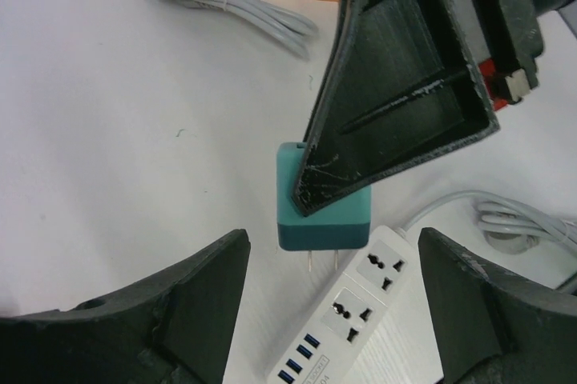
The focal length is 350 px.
Question: hand left of the white power strip? (yes/no)
Answer: no

Question: In screen terms, is the white power strip up or down from the teal plug?
Answer: down

Question: Which way does the white power strip need to move relative to the camera to reach the teal plug, farther or closer?
Answer: closer

